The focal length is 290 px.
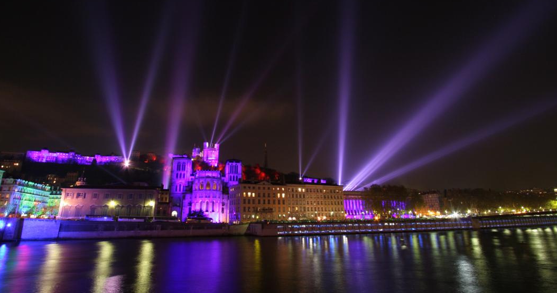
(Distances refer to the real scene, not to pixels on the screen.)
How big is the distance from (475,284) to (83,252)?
4592cm

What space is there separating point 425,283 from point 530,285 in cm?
716

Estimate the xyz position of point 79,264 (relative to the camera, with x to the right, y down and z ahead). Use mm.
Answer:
(-20627, 12308, 29439)

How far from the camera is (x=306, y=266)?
29019 millimetres

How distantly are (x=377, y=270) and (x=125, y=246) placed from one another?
4253 cm

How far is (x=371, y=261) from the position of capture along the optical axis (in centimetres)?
3213

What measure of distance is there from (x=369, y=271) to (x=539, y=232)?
8462cm

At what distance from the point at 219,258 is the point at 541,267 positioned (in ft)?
107

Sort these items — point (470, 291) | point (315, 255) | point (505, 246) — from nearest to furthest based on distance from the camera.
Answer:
1. point (470, 291)
2. point (315, 255)
3. point (505, 246)

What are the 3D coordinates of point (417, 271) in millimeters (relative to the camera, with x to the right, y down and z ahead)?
(12452, 11215, 26170)

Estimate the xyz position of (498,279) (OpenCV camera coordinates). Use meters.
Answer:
(16.88, 10.26, 22.57)

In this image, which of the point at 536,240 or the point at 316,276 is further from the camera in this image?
the point at 536,240

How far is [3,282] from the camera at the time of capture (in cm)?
2146

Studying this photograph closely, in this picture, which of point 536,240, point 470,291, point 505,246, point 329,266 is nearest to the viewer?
point 470,291

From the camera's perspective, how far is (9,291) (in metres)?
18.8

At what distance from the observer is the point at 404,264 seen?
29.9 m

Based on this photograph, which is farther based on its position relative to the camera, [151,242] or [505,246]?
[151,242]

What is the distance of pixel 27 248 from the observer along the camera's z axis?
144ft

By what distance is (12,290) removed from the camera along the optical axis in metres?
19.2

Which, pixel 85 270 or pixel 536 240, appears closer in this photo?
pixel 85 270

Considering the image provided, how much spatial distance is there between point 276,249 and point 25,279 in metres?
31.5

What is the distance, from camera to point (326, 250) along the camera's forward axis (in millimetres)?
43720

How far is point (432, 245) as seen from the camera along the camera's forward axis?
51.0 m
